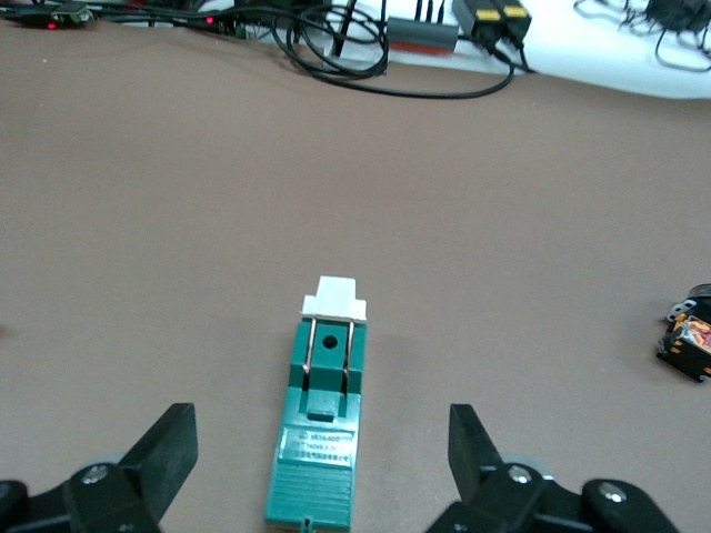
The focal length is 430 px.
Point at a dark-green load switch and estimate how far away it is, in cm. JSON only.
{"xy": [312, 489], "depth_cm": 21.6}
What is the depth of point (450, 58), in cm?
56.7
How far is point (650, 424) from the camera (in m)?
0.279
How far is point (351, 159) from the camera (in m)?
0.420
